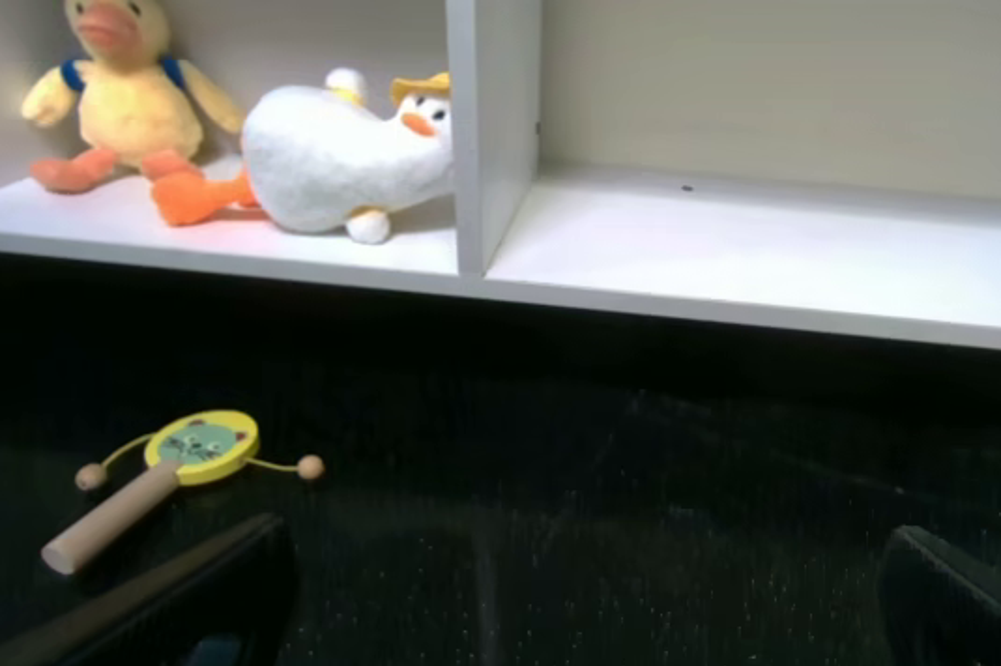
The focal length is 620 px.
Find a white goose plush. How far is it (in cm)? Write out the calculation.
Position in the image: (348, 159)
Opposite edges: (302, 231), (305, 89)
Span in the image = √((305 - 302)² + (231 - 89)²) = 142 px
Actual span ≈ 7.5 cm
Distance from the camera = focal length · actual span / span in the image = 620 · 7.5 / 142 = 32.7 cm
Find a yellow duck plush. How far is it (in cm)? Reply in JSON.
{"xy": [120, 94], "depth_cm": 37.5}
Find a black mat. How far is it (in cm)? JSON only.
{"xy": [743, 489], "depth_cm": 32.3}
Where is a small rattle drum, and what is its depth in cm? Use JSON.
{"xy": [171, 466], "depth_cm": 29.3}
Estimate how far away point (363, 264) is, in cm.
31.9
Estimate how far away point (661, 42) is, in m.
0.419
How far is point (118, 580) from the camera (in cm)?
25.7
